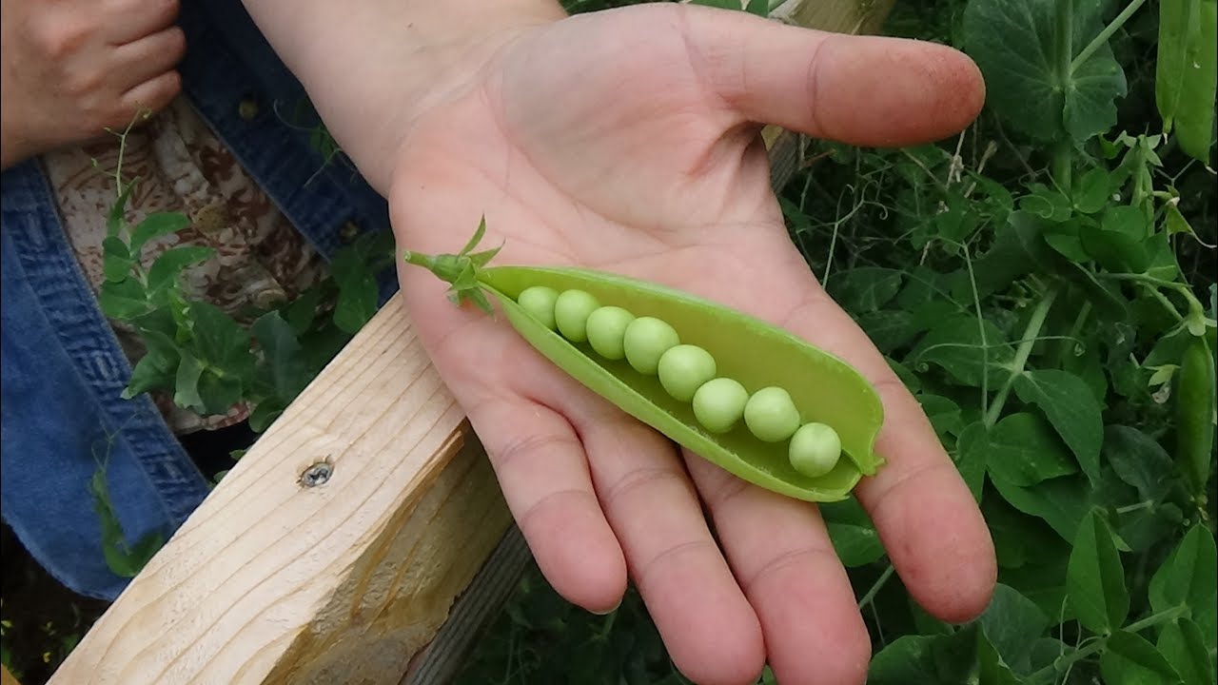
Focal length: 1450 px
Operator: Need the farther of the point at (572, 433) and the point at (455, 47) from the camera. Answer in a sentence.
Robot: Between the point at (572, 433) and the point at (455, 47), the object deeper in the scene is the point at (455, 47).
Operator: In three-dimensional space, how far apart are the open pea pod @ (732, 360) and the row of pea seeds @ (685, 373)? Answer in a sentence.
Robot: A straight line from the open pea pod @ (732, 360) to the row of pea seeds @ (685, 373) would be 1.4 cm long.
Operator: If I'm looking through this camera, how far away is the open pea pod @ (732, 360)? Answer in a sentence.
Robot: The distance from the camera to the open pea pod @ (732, 360) is 31.8 cm.
